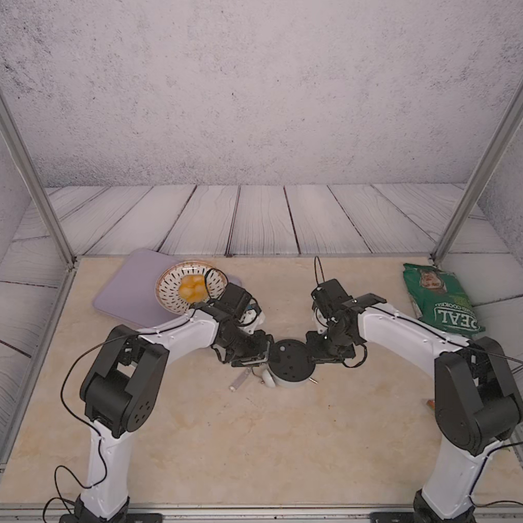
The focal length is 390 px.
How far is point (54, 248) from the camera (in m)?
1.205
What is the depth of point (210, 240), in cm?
122.8
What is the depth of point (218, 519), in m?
0.778
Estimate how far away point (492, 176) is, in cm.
101.9
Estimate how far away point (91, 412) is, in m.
0.558
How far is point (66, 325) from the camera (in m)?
1.078
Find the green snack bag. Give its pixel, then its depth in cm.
(442, 301), 106.0 cm
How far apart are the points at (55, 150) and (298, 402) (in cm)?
87.1
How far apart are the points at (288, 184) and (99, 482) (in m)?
0.833
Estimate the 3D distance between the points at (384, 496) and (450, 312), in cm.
50.8
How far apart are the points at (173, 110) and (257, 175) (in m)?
0.271
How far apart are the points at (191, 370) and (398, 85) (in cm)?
82.7
